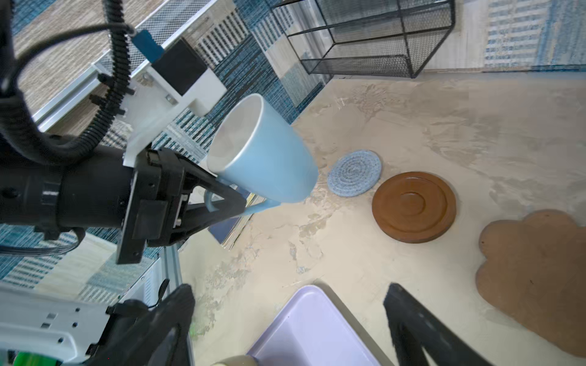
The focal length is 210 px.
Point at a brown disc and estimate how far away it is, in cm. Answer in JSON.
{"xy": [414, 200], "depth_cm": 31.4}
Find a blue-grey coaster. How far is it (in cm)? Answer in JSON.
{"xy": [355, 174], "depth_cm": 40.2}
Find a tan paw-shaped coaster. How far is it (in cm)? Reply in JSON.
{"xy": [532, 273], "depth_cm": 20.9}
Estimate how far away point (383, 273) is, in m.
0.287
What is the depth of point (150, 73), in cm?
13.9
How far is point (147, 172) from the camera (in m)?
0.129
